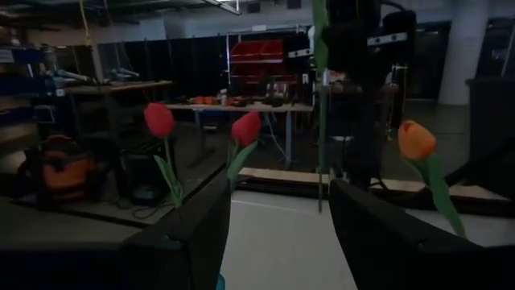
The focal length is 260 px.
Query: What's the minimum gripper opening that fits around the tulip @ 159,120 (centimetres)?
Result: 3.5 cm.
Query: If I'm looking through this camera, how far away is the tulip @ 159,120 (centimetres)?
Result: 35.1 cm.
